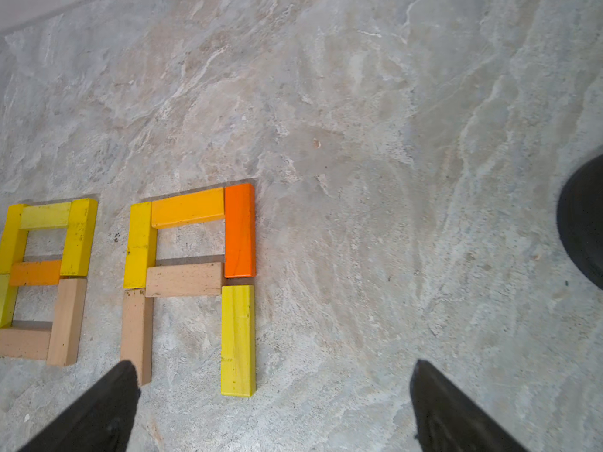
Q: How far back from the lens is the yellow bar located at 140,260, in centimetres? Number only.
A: 33.1
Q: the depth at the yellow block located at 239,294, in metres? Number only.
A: 0.285
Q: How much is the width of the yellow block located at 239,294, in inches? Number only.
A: 1.3
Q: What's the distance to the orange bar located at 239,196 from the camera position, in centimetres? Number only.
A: 31.1
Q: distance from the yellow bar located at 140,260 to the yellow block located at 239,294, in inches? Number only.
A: 5.0
